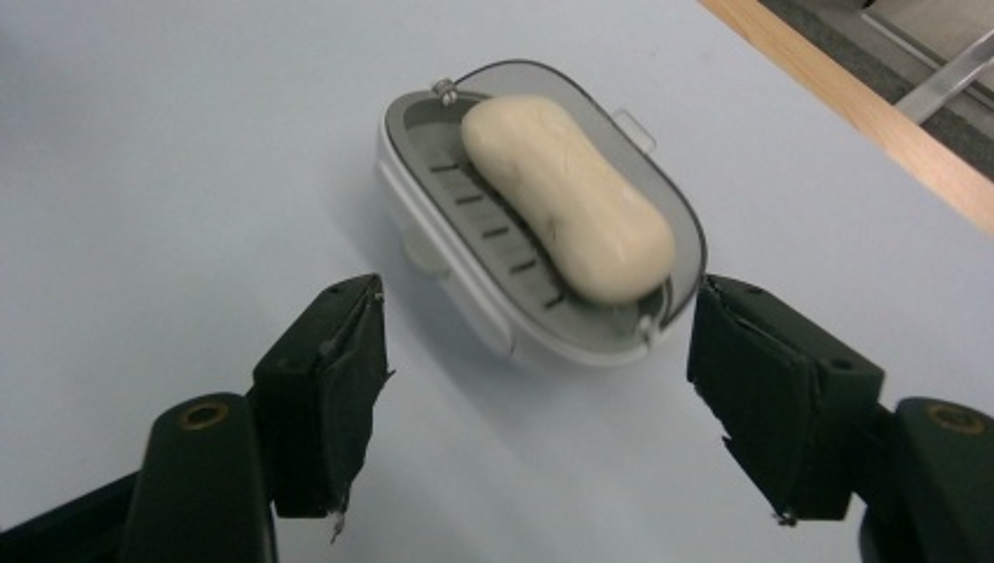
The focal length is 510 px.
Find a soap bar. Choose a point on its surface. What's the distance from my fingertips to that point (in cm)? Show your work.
Where the fingertips would meet: pixel (536, 310), depth ≈ 11.2 cm
Soap bar: pixel (598, 226), depth ≈ 15.6 cm
Ahead = object depth - fingertip depth = 15.6 - 11.2 = 4.4 cm
Right of the fingertips ≈ 2.3 cm
Down from the fingertips ≈ -2.3 cm
Straight-line distance = sqrt(ahead^2 + right^2 + down^2) = sqrt(4.4^2 + 2.3^2 + (-2.3)^2) = 5.5 cm
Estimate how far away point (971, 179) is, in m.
0.278
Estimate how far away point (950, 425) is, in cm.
6.2
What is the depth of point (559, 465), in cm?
19.3
